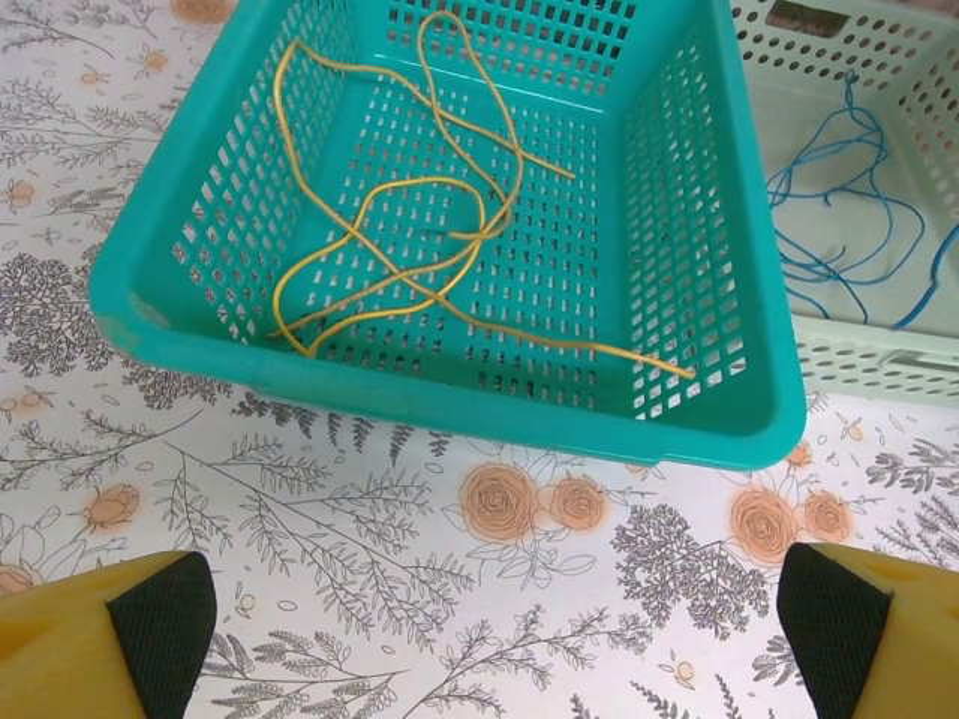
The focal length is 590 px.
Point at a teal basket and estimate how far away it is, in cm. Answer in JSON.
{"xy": [648, 255], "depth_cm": 34.7}
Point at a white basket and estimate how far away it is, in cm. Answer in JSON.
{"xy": [901, 48], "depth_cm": 47.7}
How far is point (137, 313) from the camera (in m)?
0.19
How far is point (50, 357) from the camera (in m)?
0.28
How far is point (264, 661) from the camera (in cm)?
23.9
